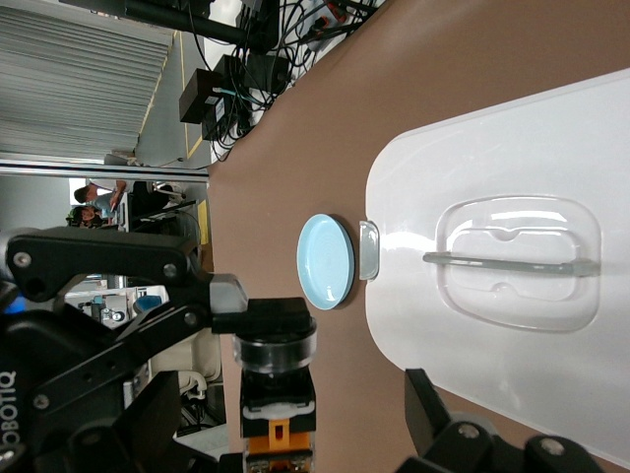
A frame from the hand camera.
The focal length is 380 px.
What's the z-distance of the switch at pixel x=278, y=395 from the camera (millimetres)? Tell me briefly.
Its depth is about 127 mm.

Please tell me whether pixel x=542, y=24 or pixel x=24, y=253 is farther from the camera. Tell me briefly.
Pixel x=542, y=24 is further.

Depth to pixel x=450, y=403, please. (Unit: millimetres) Tell me briefly.
Estimated at 473 mm.

Which object has the greater depth, pixel x=562, y=101 or pixel x=469, y=386? Tell me briefly.
Pixel x=469, y=386 is the more distant one.

Give the depth of pixel x=279, y=379 relative to the camera. (Unit: millimetres) Tell me briefly.
Maybe 129 mm.

In this picture, how far from the camera is pixel x=406, y=303 (millimetres)? Tell me briefly.
367 mm, roughly.

